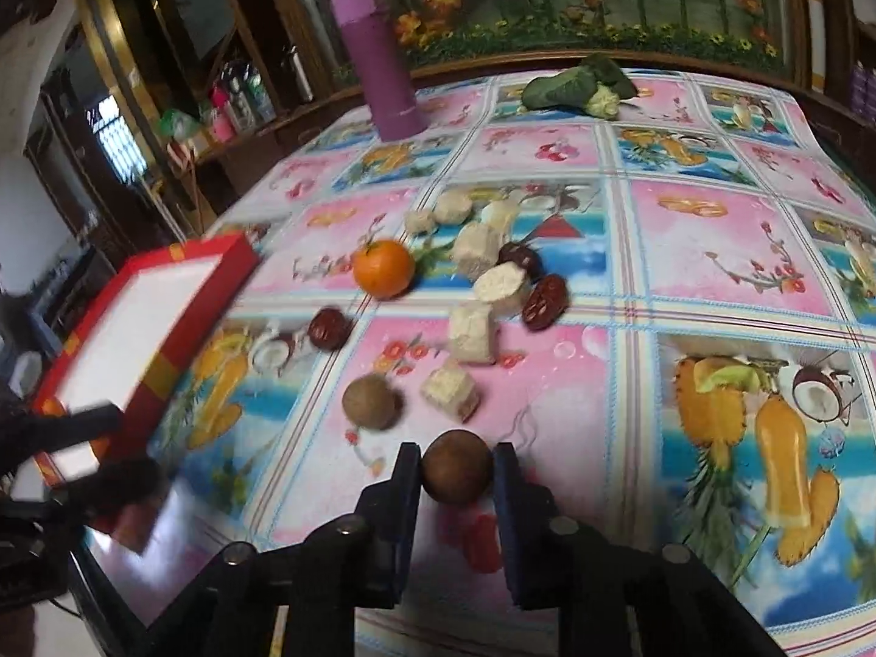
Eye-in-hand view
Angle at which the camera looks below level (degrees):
44°
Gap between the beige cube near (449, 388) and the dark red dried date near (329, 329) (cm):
7.1 centimetres
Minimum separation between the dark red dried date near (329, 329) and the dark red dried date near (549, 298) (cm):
9.3 centimetres
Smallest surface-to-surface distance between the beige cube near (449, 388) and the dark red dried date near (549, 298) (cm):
3.9 centimetres
